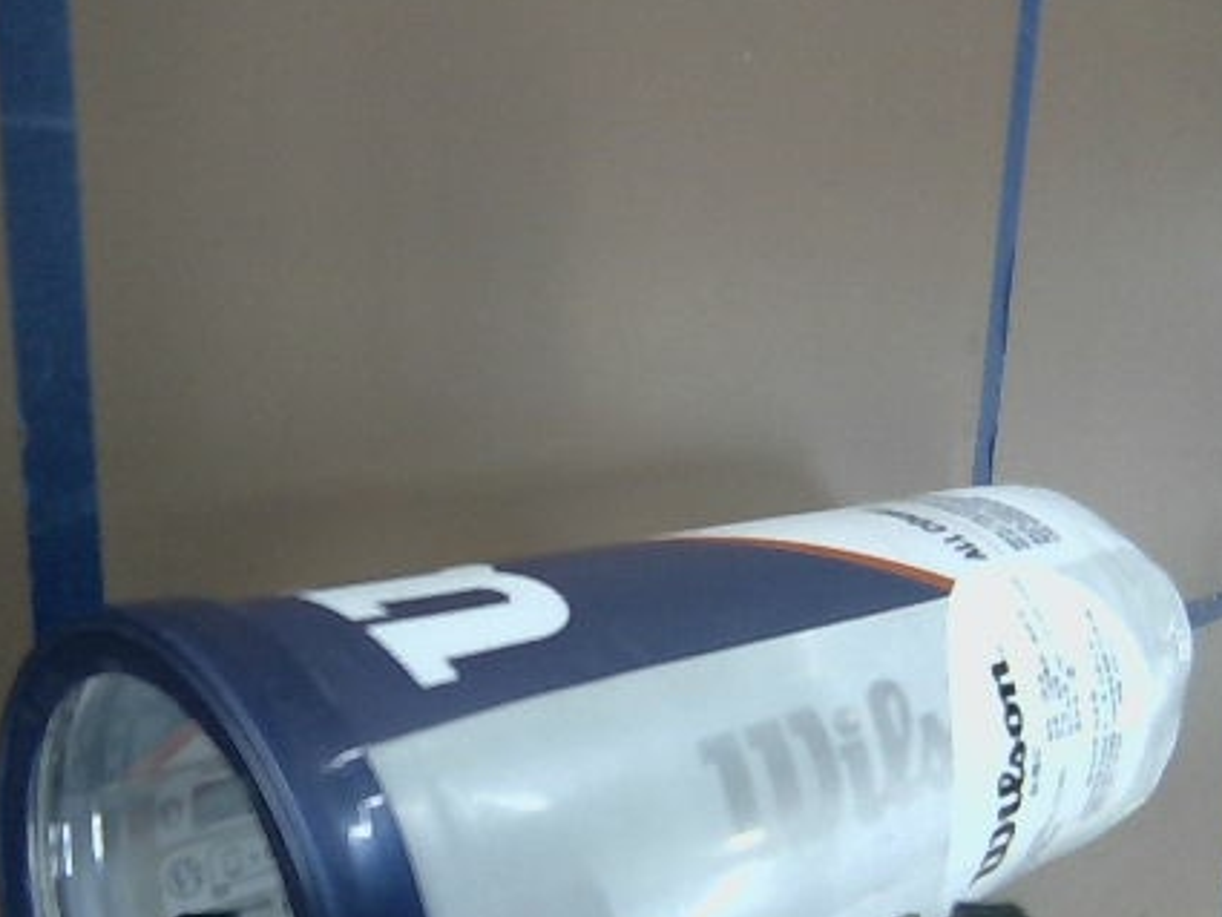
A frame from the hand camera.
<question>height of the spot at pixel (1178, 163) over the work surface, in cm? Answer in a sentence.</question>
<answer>Its height is 0.0cm.</answer>
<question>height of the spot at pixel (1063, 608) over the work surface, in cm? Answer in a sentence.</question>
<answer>It's 6.8cm up.</answer>
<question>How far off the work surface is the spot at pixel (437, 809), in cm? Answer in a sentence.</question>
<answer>It's 6.9cm up.</answer>
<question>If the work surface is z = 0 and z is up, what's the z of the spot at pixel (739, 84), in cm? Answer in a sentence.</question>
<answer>It's 0.0cm up.</answer>
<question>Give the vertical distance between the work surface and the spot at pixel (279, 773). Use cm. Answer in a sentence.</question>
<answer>It's 6.3cm up.</answer>
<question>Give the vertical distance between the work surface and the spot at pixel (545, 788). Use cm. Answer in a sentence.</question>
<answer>It's 7.0cm up.</answer>
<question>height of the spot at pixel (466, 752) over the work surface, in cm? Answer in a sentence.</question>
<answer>Its height is 6.7cm.</answer>
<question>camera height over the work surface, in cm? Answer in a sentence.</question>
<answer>It's 16.3cm up.</answer>
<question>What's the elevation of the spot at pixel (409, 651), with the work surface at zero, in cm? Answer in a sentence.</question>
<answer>Its height is 5.6cm.</answer>
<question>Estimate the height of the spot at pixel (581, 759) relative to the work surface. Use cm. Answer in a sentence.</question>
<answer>Its height is 6.9cm.</answer>
